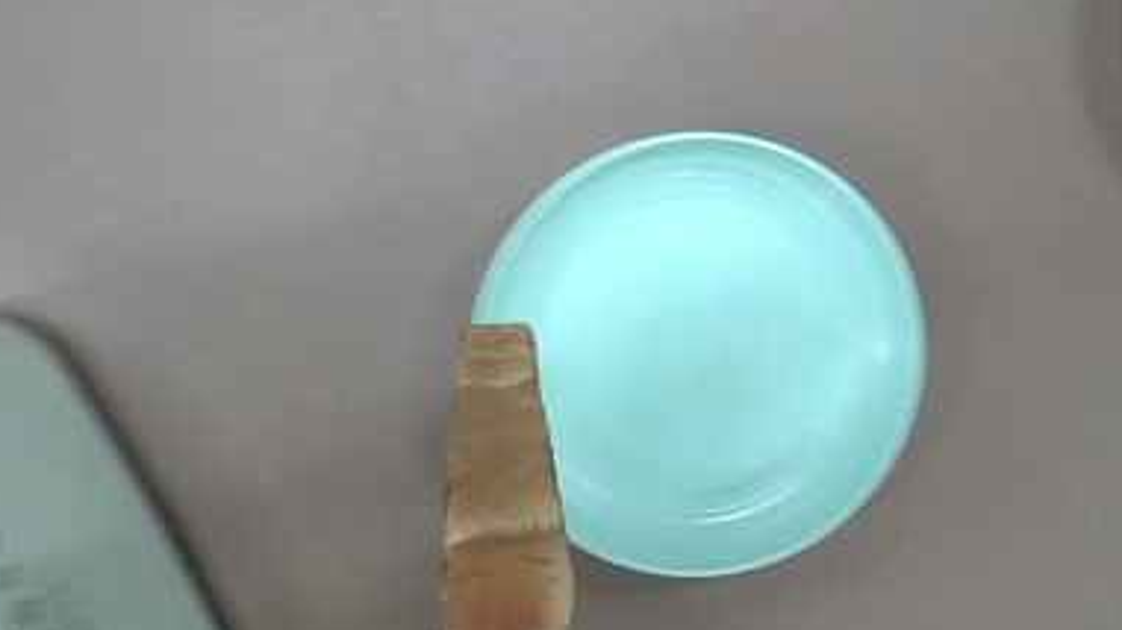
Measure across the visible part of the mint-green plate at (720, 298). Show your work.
True size ≈ 19.8 cm
Opposite edges: (628, 146), (803, 545)
Size in the image = √((803 - 628)² + (545 - 146)²) = 436 px
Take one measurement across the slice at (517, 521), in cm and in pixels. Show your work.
True size ≈ 1.7 cm
Opposite edges: (446, 521), (561, 521)
Size in the image = 561 - 446 = 115 px
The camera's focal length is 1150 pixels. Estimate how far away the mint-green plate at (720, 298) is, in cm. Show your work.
Distance = focal length · true size / size in the image = 1150 · 19.8 / 436 = 52.2 cm
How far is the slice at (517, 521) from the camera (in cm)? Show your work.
Distance = focal length · true size / size in the image = 1150 · 1.7 / 115 = 17.0 cm
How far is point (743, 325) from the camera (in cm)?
52.0
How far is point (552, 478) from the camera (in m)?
0.19
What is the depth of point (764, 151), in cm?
49.9
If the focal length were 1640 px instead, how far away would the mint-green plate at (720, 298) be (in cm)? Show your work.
Distance = focal length · true size / size in the image = 1640 · 19.8 / 436 = 74.5 cm
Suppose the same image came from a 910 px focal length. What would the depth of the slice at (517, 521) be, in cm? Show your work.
Distance = focal length · true size / size in the image = 910 · 1.7 / 115 = 13.5 cm
